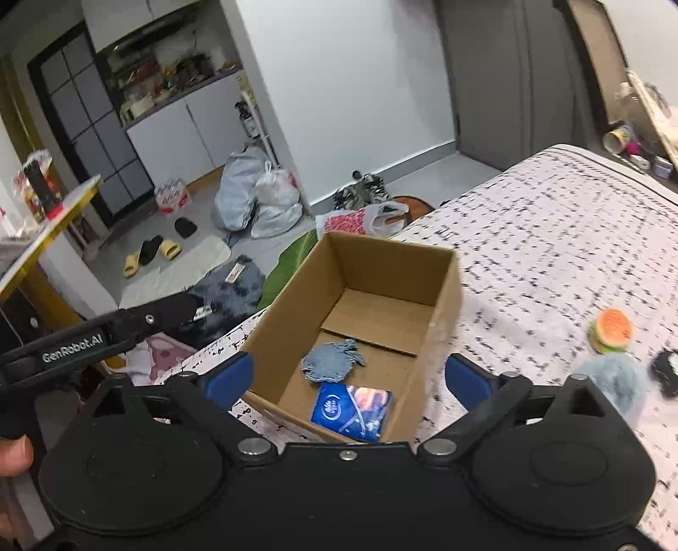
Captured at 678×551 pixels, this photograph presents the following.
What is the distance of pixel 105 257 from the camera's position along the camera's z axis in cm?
196.9

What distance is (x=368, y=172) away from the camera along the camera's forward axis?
1.48 m

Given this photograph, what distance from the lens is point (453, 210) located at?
0.48 meters

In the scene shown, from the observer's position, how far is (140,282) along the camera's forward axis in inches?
59.07

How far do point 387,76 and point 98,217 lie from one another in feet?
8.87

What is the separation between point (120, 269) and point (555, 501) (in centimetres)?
229.8

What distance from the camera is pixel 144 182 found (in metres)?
2.39

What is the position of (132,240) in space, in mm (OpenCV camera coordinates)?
(-1625, -298, 1982)

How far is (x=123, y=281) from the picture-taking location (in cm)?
158.5

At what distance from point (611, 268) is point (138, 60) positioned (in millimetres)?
3070

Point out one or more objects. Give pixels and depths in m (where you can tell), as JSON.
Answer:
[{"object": "blue packet", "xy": [354, 408], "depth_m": 0.283}, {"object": "fluffy blue toy", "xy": [614, 382]}, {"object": "cardboard box", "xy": [440, 305], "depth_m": 0.257}]

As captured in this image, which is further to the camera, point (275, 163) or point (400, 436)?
point (275, 163)

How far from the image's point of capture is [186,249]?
160.4 centimetres

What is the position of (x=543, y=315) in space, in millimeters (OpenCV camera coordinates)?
(222, 41, 310)

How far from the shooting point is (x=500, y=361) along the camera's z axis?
30.5 cm

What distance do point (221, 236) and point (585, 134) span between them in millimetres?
1617

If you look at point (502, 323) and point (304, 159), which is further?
point (304, 159)

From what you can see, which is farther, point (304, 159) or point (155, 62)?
point (155, 62)
